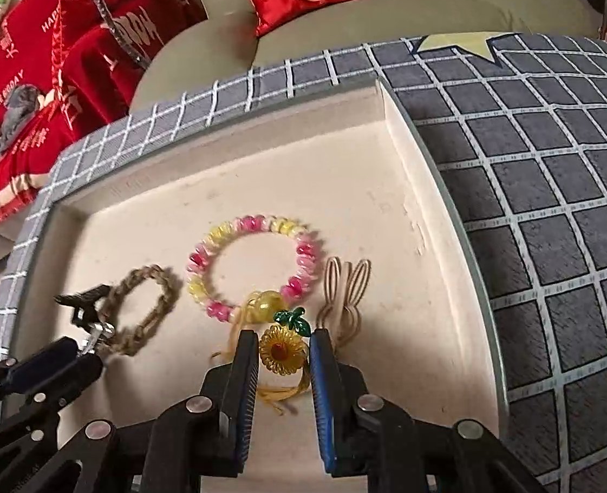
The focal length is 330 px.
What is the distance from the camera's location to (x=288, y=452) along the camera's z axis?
124mm

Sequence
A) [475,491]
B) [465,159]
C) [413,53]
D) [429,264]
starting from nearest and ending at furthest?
[475,491] < [429,264] < [465,159] < [413,53]

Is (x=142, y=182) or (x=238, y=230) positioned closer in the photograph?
(x=238, y=230)

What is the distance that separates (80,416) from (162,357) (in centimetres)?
7.9

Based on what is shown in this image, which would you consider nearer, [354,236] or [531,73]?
[354,236]

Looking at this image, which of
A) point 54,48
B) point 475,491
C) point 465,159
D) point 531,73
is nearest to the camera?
point 475,491

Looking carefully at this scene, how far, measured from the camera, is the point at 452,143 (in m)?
0.19

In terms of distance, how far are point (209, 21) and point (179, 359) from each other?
81.3cm

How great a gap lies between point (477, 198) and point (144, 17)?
1.12 metres

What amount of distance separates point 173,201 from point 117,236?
0.06 meters

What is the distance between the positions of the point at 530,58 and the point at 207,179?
302 mm

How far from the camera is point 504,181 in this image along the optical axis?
164 mm

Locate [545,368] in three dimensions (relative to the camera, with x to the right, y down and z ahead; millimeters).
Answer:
(108, 52, 112)

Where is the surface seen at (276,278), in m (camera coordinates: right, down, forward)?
(-0.014, 0.016, 0.167)

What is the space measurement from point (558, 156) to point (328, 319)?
17.7 centimetres

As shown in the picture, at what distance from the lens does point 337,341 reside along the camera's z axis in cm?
14.4

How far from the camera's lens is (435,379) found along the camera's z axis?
0.410 ft

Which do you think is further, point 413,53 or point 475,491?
point 413,53

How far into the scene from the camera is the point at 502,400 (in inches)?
3.46

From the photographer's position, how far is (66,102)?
2.027 ft

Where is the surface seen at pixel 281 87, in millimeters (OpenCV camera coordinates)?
(-18, -141, 272)

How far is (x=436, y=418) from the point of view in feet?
0.38

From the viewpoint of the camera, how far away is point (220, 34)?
597 mm
